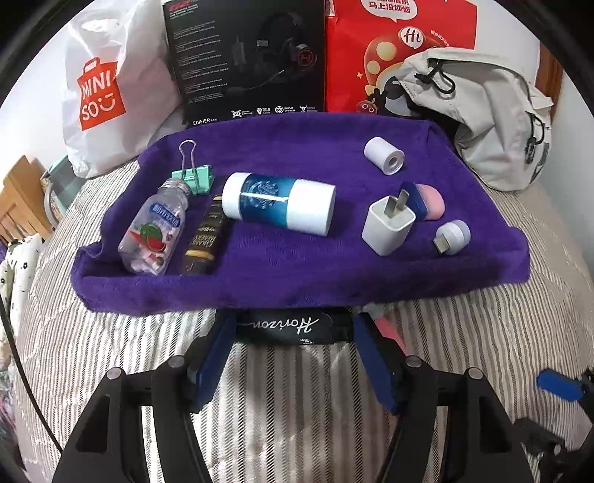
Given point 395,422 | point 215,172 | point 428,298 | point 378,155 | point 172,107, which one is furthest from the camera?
point 172,107

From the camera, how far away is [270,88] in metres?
0.246

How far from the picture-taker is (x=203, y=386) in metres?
0.068

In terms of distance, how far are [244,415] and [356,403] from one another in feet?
0.200

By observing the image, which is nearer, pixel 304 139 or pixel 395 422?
pixel 395 422

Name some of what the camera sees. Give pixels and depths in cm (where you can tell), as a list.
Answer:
- white charger [386,227]: 12.9 cm
- clear bottle [154,230]
- binder clip [193,175]: 18.6 cm
- purple towel [297,271]: 10.8 cm

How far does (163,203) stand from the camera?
0.481ft

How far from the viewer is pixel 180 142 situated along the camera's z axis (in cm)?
21.7

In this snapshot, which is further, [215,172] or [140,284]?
[215,172]

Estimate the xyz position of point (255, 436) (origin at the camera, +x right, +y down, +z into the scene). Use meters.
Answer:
(-0.020, 0.095, 0.093)

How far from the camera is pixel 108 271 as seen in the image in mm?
125

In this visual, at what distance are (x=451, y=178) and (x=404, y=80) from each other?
0.139 meters

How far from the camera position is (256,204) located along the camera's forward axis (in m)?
0.142

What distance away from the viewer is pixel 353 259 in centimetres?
14.7

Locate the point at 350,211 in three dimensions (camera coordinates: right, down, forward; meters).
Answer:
(0.044, -0.036, 0.172)

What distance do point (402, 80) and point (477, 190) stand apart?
0.165m

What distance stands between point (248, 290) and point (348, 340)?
6.2 cm

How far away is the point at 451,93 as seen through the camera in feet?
0.493
